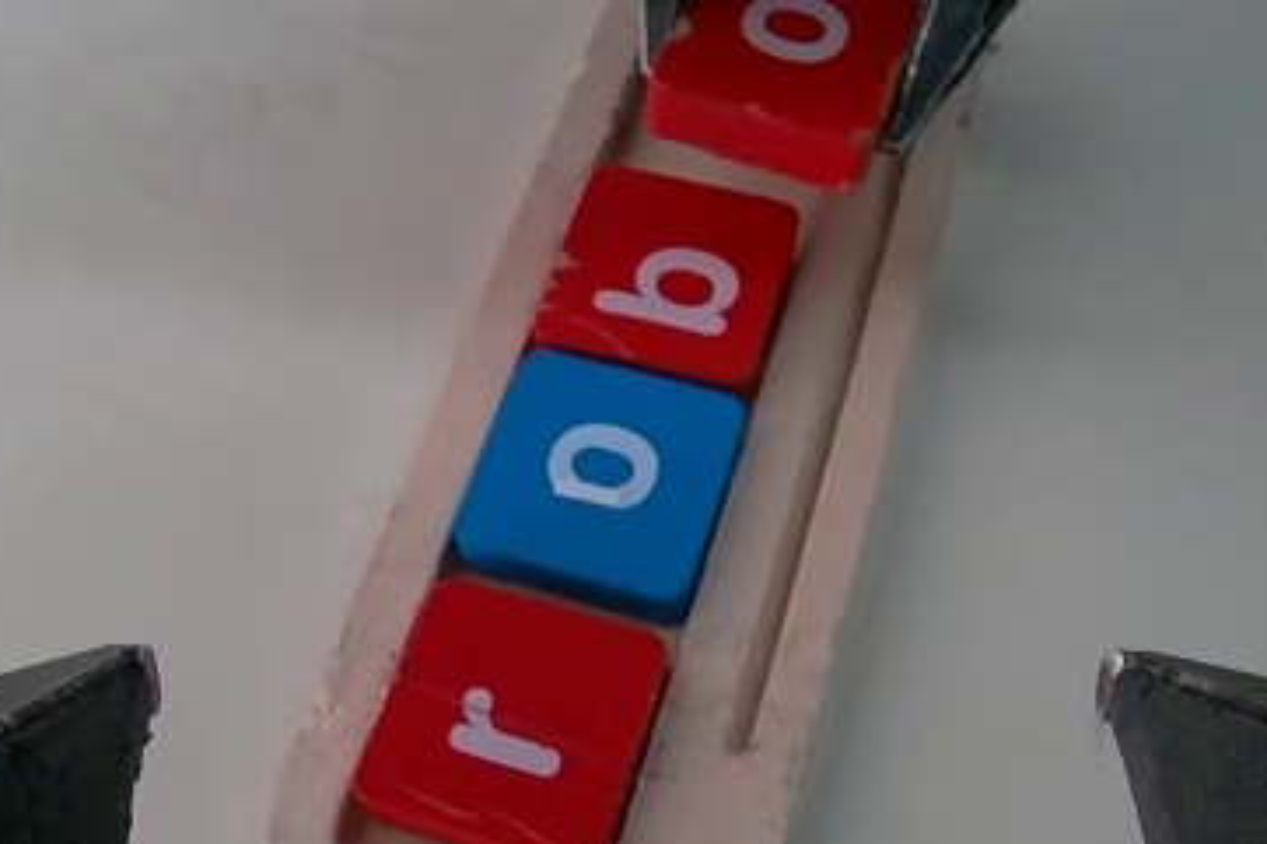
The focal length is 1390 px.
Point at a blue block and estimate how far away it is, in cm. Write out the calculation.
Position in the image: (603, 467)
Edges: (484, 450), (716, 516)
Span in the image = sqrt((716 - 484)**2 + (516 - 450)**2) = 241 px
Real span ~ 3.1 cm
Depth = focal length * real span / span in the image = 1390 * 3.1 / 241 = 17.9 cm
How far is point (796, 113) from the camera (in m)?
0.178
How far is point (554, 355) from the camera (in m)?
0.186
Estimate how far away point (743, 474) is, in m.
0.180
